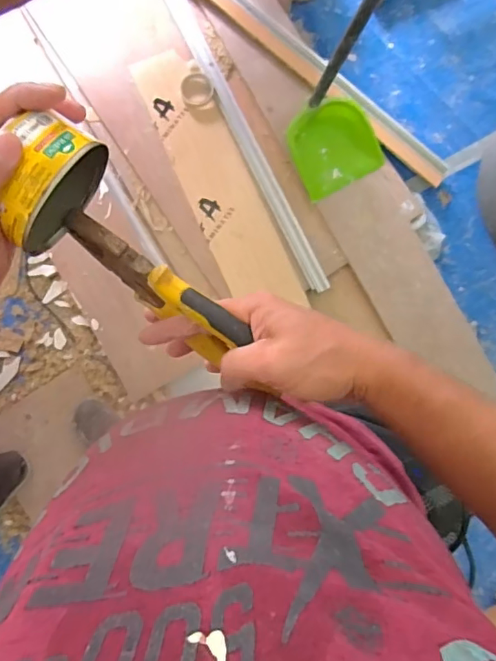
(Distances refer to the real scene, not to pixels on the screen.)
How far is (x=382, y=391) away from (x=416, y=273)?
109.4 centimetres

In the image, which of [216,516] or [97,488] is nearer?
[216,516]

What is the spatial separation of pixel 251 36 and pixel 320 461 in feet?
4.26

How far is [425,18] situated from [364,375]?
55.82 inches

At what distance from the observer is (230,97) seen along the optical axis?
1.29 m

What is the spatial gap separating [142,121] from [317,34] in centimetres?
57.0

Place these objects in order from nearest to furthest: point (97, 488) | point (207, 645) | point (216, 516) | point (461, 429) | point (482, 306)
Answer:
point (207, 645)
point (216, 516)
point (97, 488)
point (461, 429)
point (482, 306)

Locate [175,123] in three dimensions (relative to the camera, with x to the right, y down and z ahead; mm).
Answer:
(-187, -533, 1270)

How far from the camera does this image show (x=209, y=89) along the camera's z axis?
4.208ft

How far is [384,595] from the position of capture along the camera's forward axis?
22.8 cm

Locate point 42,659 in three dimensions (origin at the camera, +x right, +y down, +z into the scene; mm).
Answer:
(-79, 125, 197)

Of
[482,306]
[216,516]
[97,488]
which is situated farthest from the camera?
[482,306]

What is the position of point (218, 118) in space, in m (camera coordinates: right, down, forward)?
(-0.078, -0.554, 1.287)

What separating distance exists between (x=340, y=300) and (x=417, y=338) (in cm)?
25.0

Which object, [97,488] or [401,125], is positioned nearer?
[97,488]

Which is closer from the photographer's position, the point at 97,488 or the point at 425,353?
the point at 97,488

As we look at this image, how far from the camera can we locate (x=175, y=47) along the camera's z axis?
1281 millimetres

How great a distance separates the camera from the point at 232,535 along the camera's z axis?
241 mm

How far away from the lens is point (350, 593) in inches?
8.85

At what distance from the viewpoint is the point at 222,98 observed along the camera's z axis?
1283mm

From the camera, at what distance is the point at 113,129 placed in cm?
123.8

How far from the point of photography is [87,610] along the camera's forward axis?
0.717 ft

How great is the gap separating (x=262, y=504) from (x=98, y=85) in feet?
4.14
